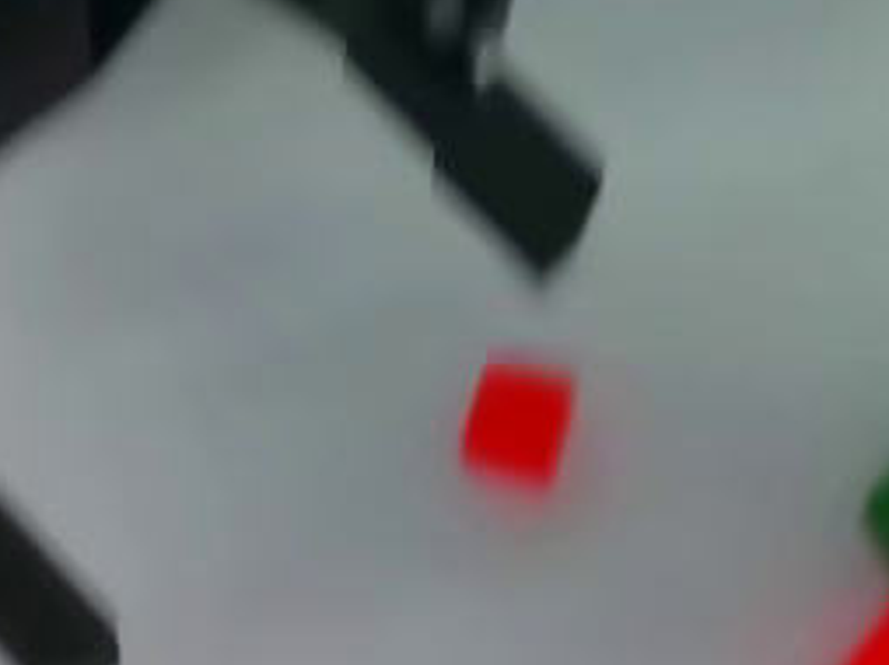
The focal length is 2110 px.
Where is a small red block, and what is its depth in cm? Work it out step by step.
Pixel: (523, 400)
Endpoints: (475, 405), (564, 435)
Apparent size = √((564 − 475)² + (435 − 405)²) = 94 px
True size ≈ 1.5 cm
Distance from the camera = focal length × true size ÷ apparent size = 2110 × 1.5 ÷ 94 = 33.7 cm
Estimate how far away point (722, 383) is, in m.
0.35
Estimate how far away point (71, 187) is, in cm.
37.6
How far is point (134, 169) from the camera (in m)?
0.38
